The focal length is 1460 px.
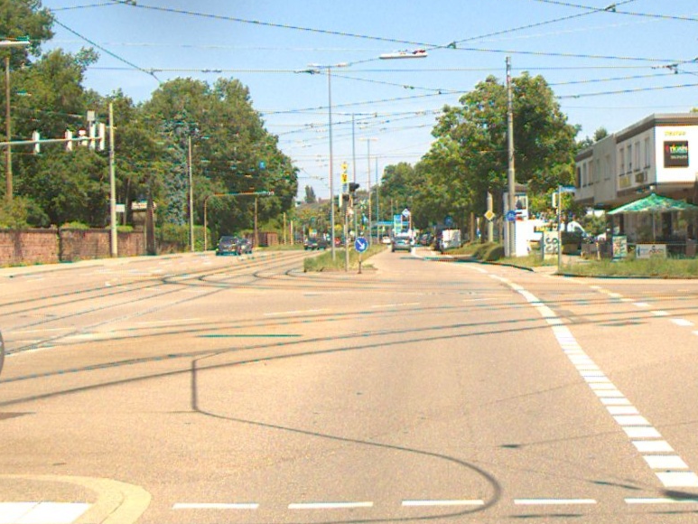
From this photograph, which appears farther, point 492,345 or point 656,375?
point 492,345

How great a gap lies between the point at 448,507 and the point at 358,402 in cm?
515

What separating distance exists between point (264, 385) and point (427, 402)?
2.44 m

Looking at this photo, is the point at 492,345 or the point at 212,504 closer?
the point at 212,504

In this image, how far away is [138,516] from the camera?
8.18m

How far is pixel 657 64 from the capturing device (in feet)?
116

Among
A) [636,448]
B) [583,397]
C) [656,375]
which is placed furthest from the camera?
[656,375]

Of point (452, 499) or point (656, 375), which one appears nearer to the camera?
point (452, 499)

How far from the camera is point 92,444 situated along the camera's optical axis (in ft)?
36.3

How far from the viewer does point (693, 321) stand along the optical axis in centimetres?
2379

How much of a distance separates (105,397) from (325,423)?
3.00 metres

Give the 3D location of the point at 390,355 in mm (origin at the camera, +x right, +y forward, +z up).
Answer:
(534, 18463, -1126)

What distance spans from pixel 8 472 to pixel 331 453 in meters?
2.22

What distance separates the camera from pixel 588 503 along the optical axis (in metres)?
8.30

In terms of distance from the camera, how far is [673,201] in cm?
6906

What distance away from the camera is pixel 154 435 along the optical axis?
11.4 metres

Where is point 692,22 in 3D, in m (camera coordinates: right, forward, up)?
(14.59, 61.15, 9.70)

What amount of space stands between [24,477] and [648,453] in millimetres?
4177

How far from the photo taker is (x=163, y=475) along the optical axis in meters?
9.67

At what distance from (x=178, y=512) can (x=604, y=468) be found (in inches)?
113

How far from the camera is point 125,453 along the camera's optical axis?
34.9ft

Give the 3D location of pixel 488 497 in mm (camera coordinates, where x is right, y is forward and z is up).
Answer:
(824, 8560, -1315)

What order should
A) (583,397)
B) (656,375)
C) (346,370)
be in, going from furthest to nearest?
(346,370) → (656,375) → (583,397)
